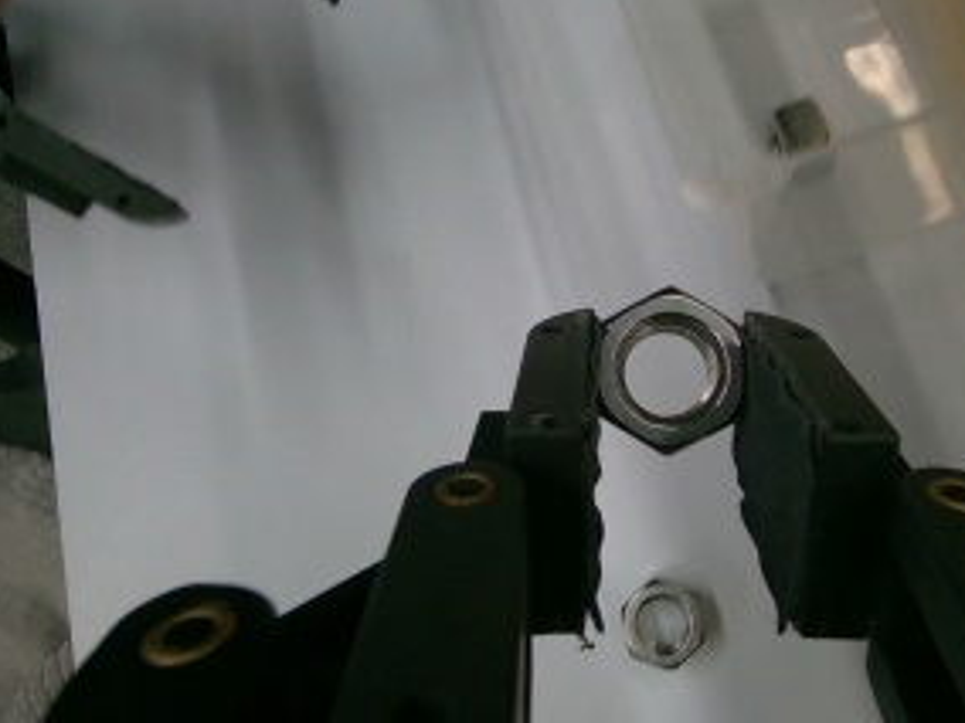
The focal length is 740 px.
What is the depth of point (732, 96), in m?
0.25
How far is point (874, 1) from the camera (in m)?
0.25
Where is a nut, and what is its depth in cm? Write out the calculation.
Position in the image: (657, 650)
Opposite edges: (662, 585), (662, 666)
Span in pixels = 666 - 585 = 81 px
Physical span ≈ 2.0 cm
Depth = focal length * physical span / span in pixels = 740 * 2.0 / 81 = 18.3 cm
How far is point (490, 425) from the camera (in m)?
0.09
